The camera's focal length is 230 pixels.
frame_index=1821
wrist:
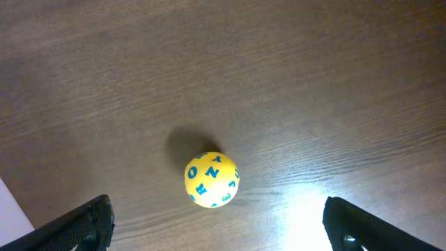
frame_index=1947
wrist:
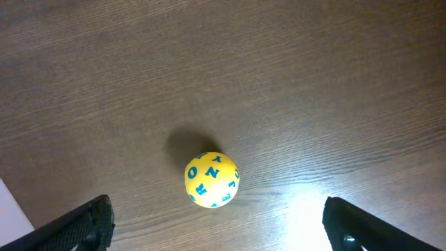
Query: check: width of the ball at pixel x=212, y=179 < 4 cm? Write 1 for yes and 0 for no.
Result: 0
